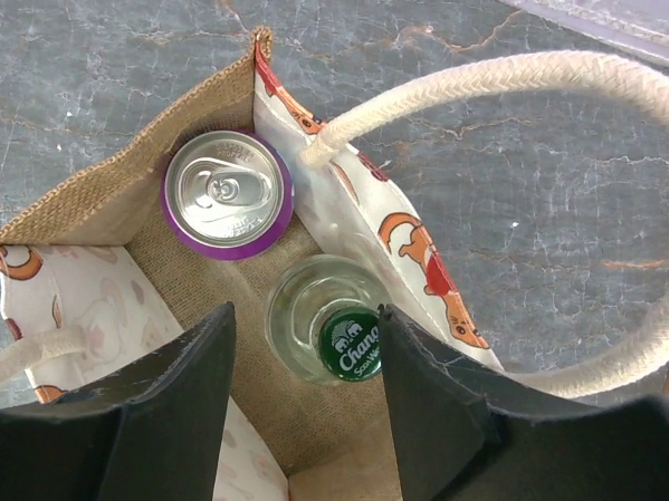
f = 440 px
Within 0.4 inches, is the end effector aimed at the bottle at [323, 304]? no
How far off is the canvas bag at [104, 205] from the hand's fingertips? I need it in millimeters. 102 millimeters
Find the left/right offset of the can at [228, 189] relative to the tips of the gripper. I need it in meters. 0.036 meters to the left
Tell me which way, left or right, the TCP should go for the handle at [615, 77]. right
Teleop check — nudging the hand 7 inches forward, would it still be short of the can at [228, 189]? no
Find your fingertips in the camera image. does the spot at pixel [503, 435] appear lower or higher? lower
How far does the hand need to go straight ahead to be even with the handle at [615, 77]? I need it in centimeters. 0.8 centimeters
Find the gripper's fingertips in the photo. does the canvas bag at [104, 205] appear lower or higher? higher
